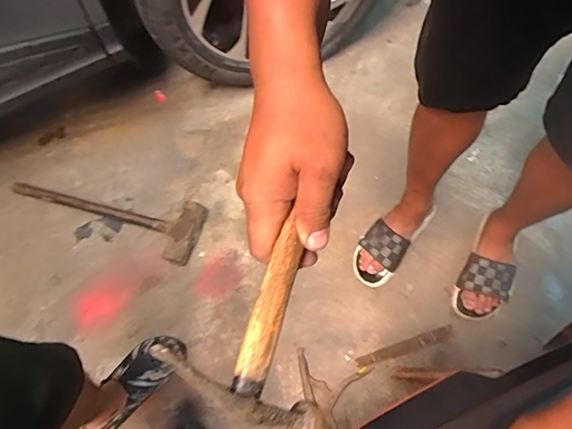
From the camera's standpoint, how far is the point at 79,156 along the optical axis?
53.11 inches

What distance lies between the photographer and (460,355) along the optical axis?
3.424 feet

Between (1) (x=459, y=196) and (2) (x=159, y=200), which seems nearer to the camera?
(1) (x=459, y=196)

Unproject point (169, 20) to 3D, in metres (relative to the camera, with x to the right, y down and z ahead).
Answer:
(-0.269, -0.448, 1.050)

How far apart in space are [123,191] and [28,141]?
342mm

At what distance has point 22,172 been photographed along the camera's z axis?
1344 mm

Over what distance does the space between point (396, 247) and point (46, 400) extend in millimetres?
776

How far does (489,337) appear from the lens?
1054mm

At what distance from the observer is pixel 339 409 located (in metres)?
1.018

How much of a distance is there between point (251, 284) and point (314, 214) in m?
0.878

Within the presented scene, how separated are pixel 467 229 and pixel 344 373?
0.470 metres

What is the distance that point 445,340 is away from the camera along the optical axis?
1058mm

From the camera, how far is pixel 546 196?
830 mm

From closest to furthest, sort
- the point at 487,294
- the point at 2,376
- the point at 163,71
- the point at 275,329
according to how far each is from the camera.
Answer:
the point at 275,329
the point at 2,376
the point at 487,294
the point at 163,71

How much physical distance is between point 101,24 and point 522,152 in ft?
3.514

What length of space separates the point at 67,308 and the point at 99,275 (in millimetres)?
114

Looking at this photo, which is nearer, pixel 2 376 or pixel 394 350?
pixel 2 376

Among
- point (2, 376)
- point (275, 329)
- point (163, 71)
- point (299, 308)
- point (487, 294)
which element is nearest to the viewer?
point (275, 329)

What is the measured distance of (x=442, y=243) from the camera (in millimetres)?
1146

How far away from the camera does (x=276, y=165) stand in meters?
0.304

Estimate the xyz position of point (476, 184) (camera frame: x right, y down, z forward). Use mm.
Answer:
(496, -79, 1182)

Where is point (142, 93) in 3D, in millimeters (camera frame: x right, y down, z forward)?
(-447, -380, 1420)

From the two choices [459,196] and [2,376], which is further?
[459,196]
